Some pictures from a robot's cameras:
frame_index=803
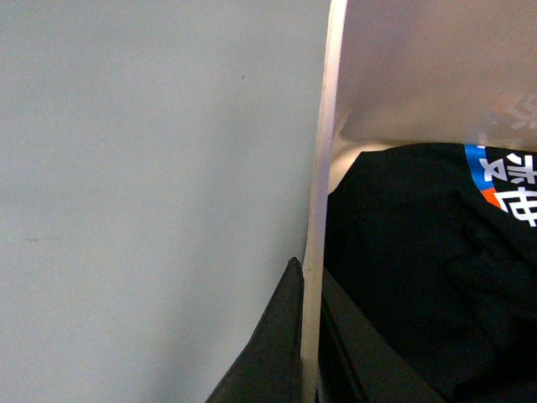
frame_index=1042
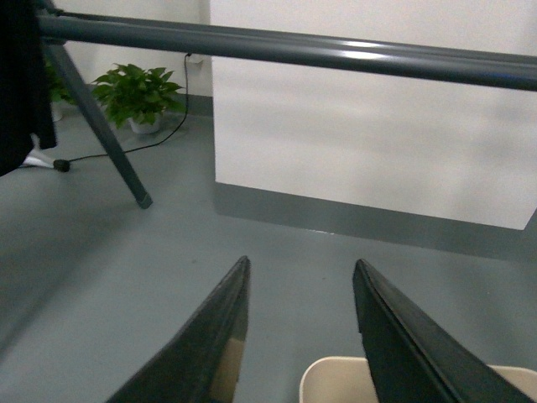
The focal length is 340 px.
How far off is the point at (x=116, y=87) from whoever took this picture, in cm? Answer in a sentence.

Relative to the camera, the point at (x=116, y=87) sits at a depth of 142.9 centimetres.

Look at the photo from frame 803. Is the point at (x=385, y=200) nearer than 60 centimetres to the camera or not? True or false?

true

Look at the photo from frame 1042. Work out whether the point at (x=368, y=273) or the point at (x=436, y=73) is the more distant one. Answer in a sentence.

Of the two, the point at (x=368, y=273) and the point at (x=436, y=73), the farther is the point at (x=436, y=73).

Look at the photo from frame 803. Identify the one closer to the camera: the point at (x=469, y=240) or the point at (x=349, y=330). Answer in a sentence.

Comparing how far the point at (x=469, y=240) and the point at (x=349, y=330) are from the camera, the nearer is the point at (x=349, y=330).

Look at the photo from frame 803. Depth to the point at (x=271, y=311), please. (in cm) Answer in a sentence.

Relative to the camera, the point at (x=271, y=311) sits at a depth of 7.3 centimetres.

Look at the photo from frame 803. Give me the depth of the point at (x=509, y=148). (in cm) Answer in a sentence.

The point at (x=509, y=148) sits 22.8 centimetres from the camera.

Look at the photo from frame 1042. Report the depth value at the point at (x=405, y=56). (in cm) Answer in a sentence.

The point at (x=405, y=56) appears at a camera distance of 39.2 centimetres.

